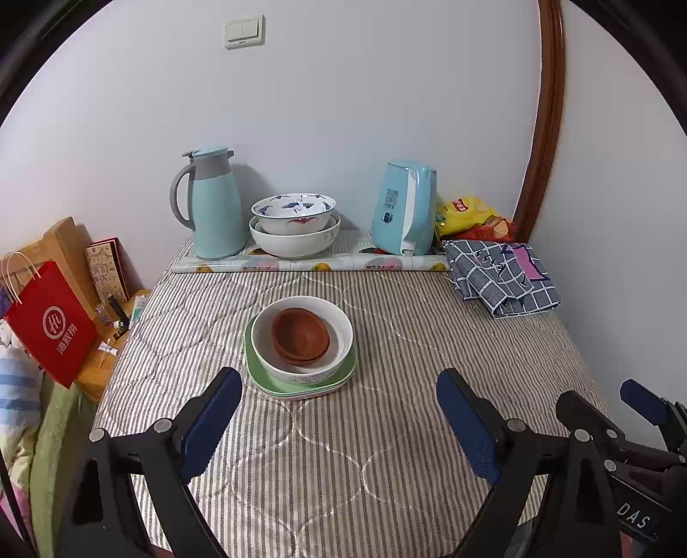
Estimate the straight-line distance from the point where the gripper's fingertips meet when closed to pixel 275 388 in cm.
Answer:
19.5

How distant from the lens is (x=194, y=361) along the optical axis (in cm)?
35.5

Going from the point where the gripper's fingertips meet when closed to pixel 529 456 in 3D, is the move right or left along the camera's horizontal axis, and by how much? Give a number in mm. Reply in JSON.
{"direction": "right", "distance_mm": 58}

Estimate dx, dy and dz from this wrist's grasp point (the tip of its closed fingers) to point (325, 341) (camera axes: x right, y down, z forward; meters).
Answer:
(-0.017, 0.019, 0.200)

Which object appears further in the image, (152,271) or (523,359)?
(152,271)

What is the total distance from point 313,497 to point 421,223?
0.470m

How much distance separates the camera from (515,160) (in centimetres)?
57.6

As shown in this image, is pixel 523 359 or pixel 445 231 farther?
pixel 445 231

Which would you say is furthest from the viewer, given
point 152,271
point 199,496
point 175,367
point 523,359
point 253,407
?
point 152,271

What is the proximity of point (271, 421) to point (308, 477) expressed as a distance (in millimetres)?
85

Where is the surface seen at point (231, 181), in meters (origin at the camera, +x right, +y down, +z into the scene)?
(-0.228, -0.247, 0.488)

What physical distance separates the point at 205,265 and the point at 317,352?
0.343m

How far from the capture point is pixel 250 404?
31.5 centimetres

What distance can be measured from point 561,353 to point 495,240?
1.003 feet

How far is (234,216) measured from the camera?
526 mm

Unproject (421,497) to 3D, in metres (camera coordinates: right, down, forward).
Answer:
(0.094, 0.228, 0.228)

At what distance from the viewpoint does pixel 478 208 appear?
57.3 centimetres

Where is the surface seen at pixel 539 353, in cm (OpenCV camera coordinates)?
(37.9, 10.4, 38.7)

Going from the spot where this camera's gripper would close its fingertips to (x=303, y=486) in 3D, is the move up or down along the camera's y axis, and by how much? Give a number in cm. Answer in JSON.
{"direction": "down", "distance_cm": 17.6}

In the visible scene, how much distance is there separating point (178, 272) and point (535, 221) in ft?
3.286

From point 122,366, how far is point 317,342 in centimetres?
34.2

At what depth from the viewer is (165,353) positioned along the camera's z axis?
35.7 centimetres

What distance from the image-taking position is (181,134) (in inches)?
18.63

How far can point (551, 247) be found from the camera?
1.922ft

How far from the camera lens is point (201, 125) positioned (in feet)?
1.544

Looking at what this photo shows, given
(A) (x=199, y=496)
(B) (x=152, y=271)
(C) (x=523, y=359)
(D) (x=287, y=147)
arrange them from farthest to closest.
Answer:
(B) (x=152, y=271) → (D) (x=287, y=147) → (C) (x=523, y=359) → (A) (x=199, y=496)
